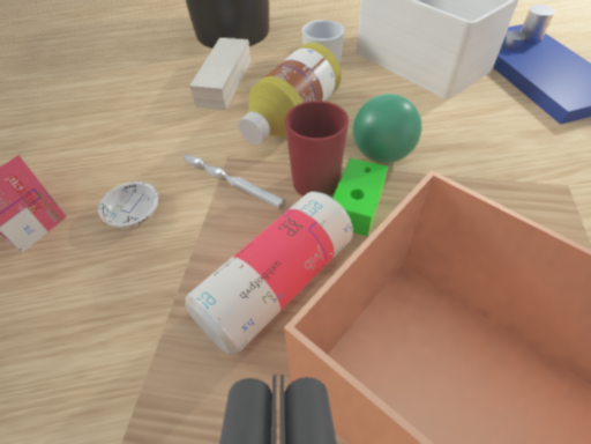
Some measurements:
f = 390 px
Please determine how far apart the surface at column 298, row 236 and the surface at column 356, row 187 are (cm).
8.9

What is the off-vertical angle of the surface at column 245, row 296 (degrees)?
61

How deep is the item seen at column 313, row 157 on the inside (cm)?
7.0

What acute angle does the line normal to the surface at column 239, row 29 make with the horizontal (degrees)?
4

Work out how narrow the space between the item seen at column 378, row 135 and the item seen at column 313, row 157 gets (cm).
2.2

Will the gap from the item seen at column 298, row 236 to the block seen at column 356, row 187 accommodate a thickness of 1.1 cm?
no

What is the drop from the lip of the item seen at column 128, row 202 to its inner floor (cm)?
1.0

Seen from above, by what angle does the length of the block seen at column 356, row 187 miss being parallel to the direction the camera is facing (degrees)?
22

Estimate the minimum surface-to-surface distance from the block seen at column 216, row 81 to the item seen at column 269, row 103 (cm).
4.5

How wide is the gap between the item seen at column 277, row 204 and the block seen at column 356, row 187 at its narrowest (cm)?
4.5

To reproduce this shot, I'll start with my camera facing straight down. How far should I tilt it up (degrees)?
38

